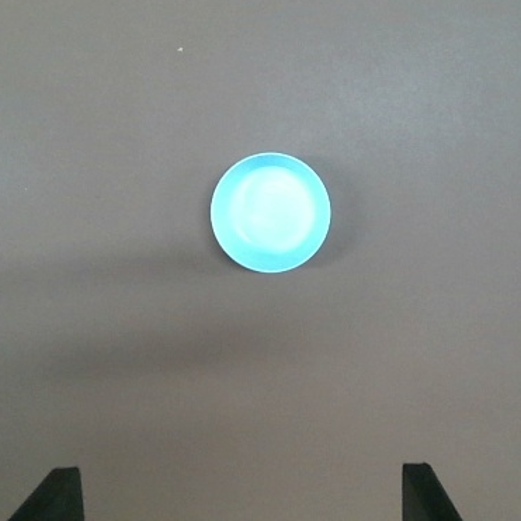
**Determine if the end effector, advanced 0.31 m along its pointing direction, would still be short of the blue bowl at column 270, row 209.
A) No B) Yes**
B

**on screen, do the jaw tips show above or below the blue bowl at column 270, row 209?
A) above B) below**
B

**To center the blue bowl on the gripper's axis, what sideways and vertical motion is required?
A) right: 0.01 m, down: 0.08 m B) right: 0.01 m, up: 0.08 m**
B

